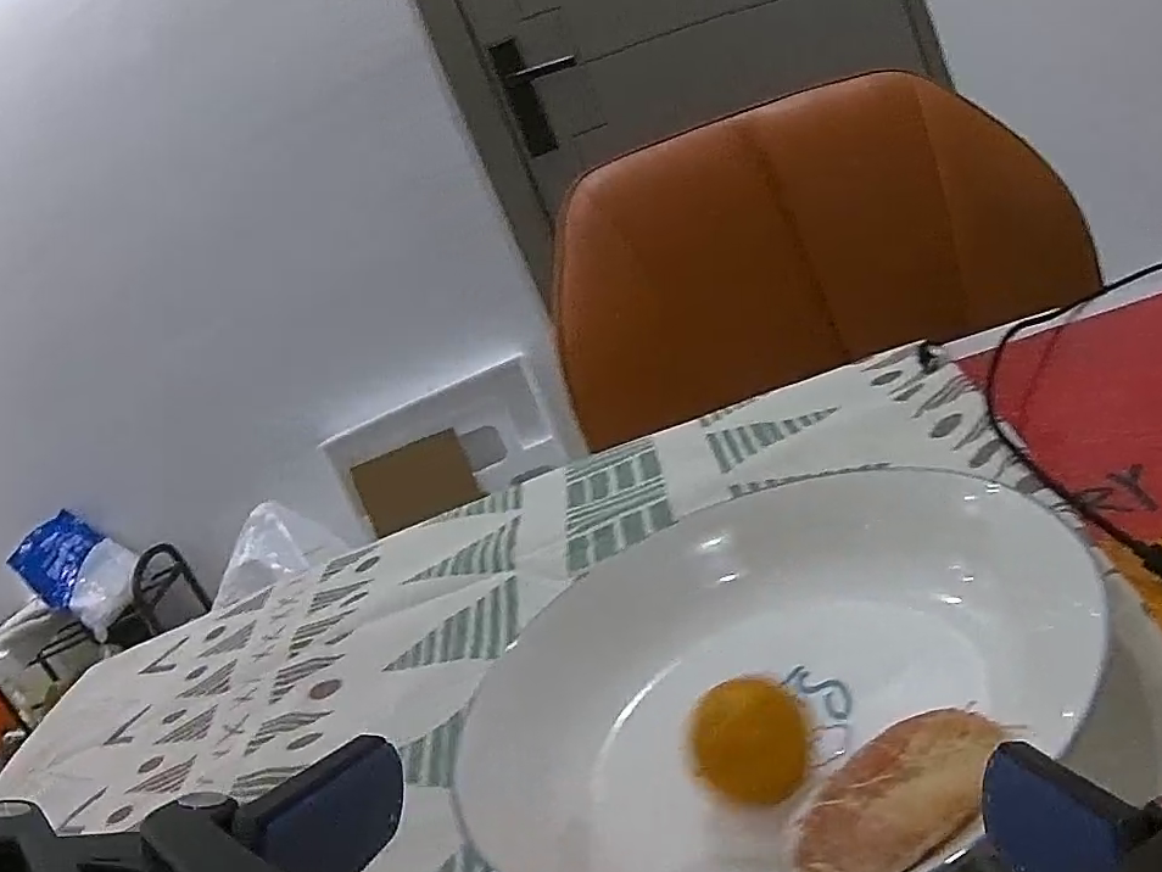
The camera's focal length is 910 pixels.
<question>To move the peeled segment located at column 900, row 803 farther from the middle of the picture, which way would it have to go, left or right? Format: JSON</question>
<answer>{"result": "right"}</answer>
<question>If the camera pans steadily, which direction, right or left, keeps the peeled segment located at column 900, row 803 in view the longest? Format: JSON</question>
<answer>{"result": "right"}</answer>
